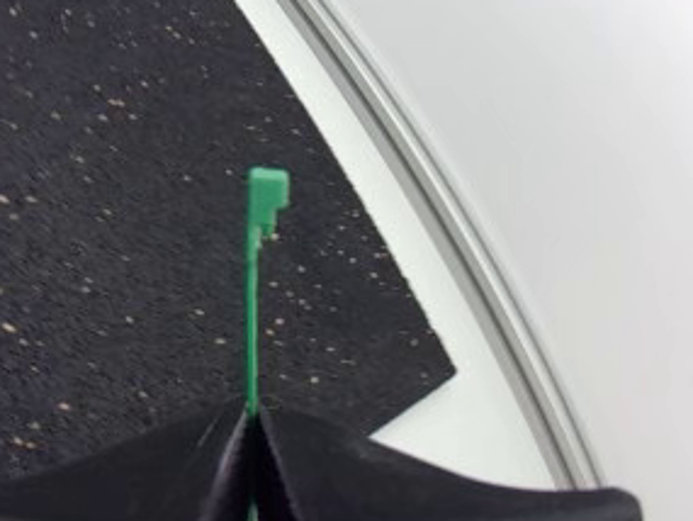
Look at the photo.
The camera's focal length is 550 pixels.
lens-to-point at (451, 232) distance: 55.9 cm
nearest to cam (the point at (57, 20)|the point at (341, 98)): the point at (57, 20)
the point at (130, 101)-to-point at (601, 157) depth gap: 6.3 cm
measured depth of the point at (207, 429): 7.9 cm
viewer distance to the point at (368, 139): 58.4 cm
